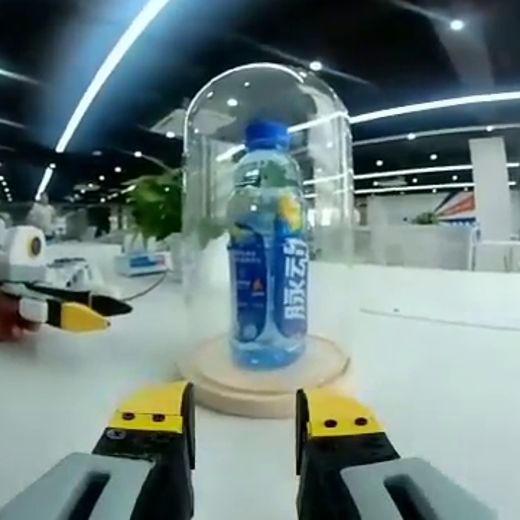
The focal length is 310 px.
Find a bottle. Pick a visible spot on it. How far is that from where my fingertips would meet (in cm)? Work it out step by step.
Where the fingertips would meet: pixel (271, 363), depth: about 12.8 cm
Bottle: pixel (267, 210), depth: about 23.4 cm
Forward = object depth - fingertip depth = 23.4 - 12.8 = 10.6 cm
Right of the fingertips: about 0.5 cm
Down from the fingertips: about -7.7 cm
Total distance = sqrt(forward^2 + right^2 + down^2) = sqrt(10.6^2 + 0.5^2 + (-7.7)^2) = 13.1 cm
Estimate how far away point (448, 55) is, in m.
2.333
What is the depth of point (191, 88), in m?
3.434
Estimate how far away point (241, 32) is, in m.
2.520
